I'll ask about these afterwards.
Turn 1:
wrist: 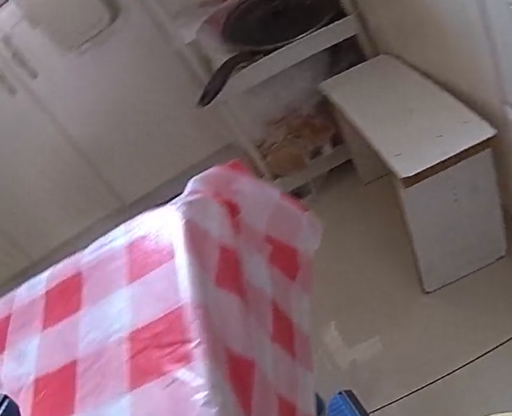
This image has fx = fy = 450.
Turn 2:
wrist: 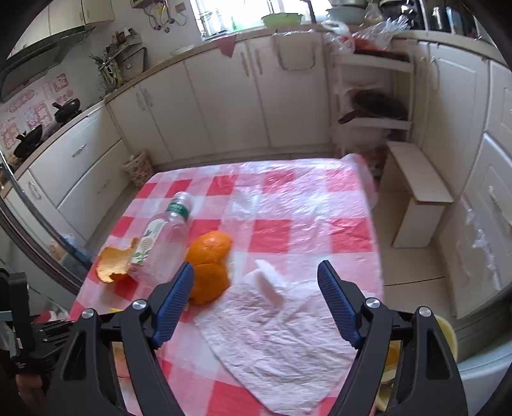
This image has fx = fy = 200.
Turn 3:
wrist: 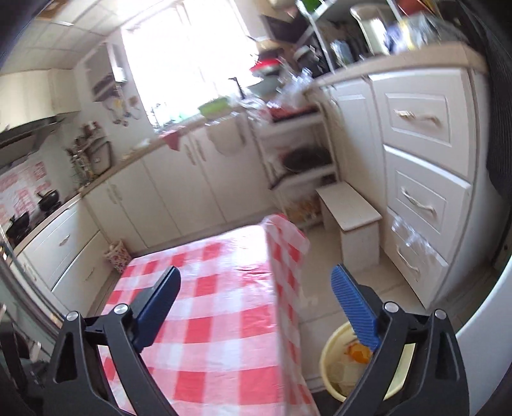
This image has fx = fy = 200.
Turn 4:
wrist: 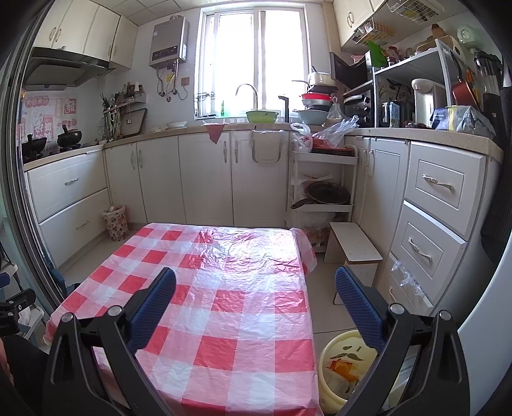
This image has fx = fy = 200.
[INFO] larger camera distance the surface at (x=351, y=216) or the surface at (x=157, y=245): The surface at (x=351, y=216).
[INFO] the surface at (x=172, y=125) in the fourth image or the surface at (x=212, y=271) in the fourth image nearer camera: The surface at (x=212, y=271) in the fourth image.
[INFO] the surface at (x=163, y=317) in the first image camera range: 333 millimeters.
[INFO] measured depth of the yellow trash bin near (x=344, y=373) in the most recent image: 428 millimeters.
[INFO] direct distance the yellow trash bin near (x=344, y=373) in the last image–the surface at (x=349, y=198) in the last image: 922 millimeters.
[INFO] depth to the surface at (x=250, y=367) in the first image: 378 millimeters.
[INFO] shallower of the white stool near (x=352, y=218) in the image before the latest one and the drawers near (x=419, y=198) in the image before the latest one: The drawers.
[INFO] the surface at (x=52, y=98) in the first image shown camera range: 1045 millimeters.
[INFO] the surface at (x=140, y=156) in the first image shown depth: 1193 millimeters.
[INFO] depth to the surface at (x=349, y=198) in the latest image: 1075 millimeters.
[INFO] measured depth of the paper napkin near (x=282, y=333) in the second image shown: 179 millimeters.
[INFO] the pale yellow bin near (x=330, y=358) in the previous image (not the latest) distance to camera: 332 millimeters.
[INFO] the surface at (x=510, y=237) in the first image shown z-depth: 731 millimeters.
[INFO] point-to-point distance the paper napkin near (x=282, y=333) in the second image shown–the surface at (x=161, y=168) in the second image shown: 1546 millimeters.
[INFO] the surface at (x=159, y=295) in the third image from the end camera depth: 81 millimeters.
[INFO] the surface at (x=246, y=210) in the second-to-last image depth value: 1328 millimeters.
